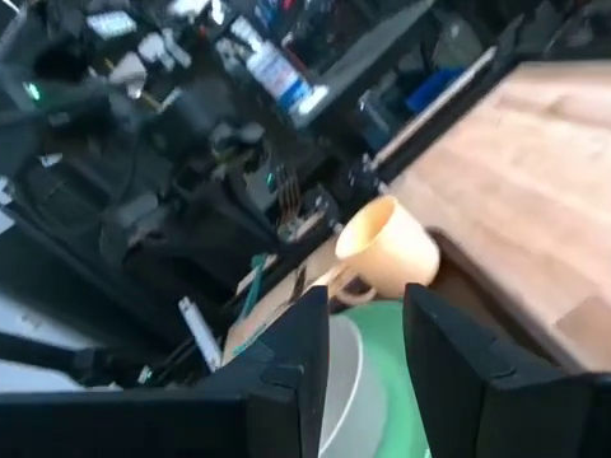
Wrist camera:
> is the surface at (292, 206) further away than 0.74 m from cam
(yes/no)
Yes
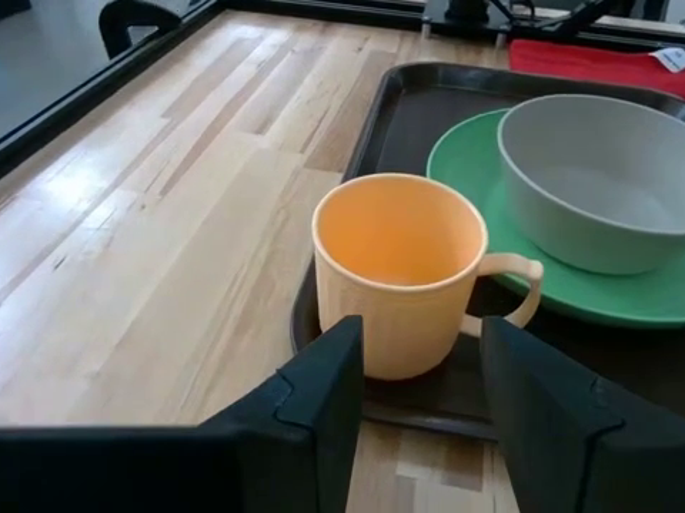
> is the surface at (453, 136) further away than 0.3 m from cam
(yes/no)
Yes
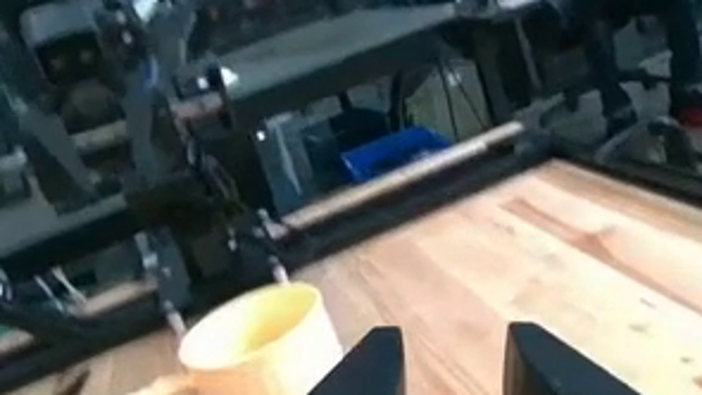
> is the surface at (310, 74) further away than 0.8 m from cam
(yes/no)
Yes
